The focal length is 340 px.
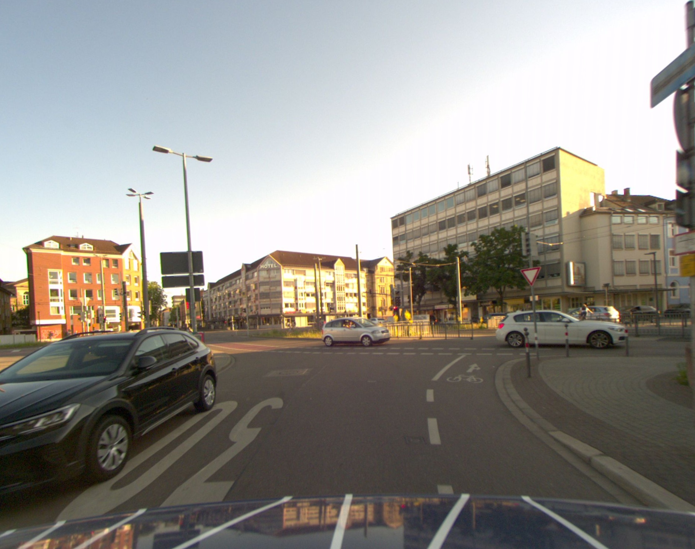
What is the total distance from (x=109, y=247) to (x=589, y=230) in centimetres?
8341

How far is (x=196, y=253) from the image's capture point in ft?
49.3

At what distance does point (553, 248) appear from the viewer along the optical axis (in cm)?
4047

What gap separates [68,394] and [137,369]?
227 cm

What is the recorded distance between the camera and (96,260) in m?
69.2

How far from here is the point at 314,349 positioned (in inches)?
715

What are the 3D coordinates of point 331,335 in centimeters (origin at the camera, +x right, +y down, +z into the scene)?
(-83, 330, 1823)

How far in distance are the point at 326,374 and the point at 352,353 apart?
17.2 ft

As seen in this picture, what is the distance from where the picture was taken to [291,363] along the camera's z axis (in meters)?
13.0

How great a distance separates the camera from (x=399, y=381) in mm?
7909

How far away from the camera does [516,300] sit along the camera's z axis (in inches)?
1653

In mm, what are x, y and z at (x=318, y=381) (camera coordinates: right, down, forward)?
(-719, 2715, 8426)

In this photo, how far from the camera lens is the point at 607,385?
6.41m

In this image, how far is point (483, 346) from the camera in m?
15.0

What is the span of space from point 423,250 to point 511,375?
167 feet

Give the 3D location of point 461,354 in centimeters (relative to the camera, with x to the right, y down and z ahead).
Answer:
(425, 300, 1250)

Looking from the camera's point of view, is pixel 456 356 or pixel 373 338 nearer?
pixel 456 356

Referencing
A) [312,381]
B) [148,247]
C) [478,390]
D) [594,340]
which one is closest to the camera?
[478,390]

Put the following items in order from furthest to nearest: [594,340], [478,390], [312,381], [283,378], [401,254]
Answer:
[401,254], [594,340], [283,378], [312,381], [478,390]

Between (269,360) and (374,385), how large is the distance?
8.08 meters

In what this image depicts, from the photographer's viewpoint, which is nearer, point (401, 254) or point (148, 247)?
point (148, 247)

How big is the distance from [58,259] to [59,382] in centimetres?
7789

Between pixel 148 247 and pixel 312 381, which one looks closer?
pixel 312 381
